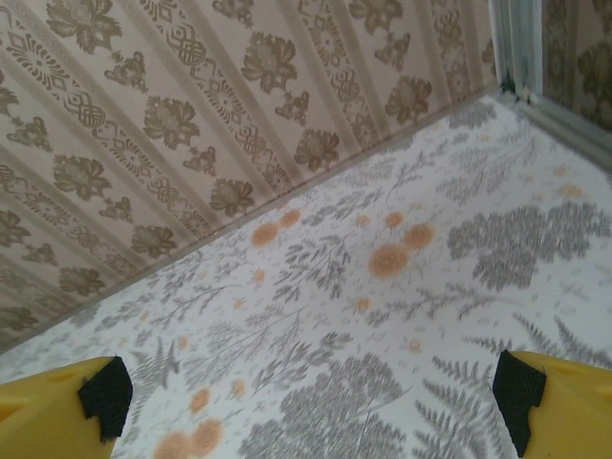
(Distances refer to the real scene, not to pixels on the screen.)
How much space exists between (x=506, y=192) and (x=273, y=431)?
1.039ft

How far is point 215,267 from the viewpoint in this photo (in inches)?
19.57

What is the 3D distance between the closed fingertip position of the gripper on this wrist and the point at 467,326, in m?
0.255

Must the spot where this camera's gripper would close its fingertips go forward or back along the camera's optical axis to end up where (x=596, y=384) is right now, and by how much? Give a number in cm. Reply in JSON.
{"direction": "back", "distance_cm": 2.2}

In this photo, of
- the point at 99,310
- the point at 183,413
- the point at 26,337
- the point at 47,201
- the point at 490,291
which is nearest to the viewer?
the point at 490,291

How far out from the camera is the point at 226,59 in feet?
1.399

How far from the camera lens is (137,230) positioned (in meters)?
0.548

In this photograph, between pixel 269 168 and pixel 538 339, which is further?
pixel 269 168

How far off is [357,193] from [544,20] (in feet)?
0.964

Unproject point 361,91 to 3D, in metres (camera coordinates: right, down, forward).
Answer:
(0.069, -0.180, 0.487)

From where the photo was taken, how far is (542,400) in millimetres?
76

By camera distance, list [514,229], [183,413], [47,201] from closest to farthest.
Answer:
[514,229] → [183,413] → [47,201]

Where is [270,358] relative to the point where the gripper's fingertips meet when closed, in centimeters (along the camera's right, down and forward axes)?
(-4.0, 9.3, 27.7)

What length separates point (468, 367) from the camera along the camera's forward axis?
0.942ft

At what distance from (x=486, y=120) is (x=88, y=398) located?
48.9 centimetres

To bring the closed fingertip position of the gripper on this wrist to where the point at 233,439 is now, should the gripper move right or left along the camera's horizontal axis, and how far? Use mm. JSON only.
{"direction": "left", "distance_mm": 68}

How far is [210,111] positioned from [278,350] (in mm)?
295

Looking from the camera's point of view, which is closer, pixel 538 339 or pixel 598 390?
pixel 598 390

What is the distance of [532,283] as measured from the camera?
1.004 ft

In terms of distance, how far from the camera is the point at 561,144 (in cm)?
38.2

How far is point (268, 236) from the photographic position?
49.1 centimetres

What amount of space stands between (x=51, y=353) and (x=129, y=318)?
14.3cm

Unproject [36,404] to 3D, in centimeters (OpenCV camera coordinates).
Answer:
(-5.1, 3.3, 6.9)

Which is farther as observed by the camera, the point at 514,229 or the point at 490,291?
the point at 514,229

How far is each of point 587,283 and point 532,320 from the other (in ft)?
0.171

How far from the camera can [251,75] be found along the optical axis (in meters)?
0.443

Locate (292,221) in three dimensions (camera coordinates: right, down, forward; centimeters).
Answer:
(-2.2, -1.0, 48.9)
